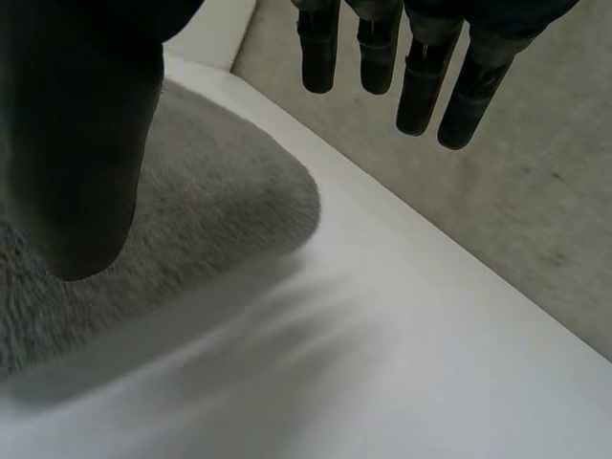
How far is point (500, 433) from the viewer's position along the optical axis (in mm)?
286

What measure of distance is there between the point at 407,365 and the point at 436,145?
442 millimetres

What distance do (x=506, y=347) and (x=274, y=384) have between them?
298mm

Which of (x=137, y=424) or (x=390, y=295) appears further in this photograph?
(x=390, y=295)

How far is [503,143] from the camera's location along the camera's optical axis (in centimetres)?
57.7

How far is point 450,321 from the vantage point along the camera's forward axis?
396mm

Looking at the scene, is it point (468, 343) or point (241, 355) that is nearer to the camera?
point (241, 355)

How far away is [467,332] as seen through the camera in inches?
15.48

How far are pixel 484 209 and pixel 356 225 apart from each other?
252mm

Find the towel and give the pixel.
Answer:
(211,191)

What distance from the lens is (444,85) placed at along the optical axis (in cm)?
62.2

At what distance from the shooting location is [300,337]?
10.86 inches

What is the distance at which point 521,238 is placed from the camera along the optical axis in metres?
0.574

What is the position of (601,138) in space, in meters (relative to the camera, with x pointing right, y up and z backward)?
(0.404, 0.119, -0.505)

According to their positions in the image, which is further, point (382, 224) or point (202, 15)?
point (202, 15)

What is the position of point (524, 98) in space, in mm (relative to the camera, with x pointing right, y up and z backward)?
(330, 189, -555)

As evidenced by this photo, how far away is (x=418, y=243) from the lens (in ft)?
1.770

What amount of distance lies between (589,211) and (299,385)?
504 millimetres
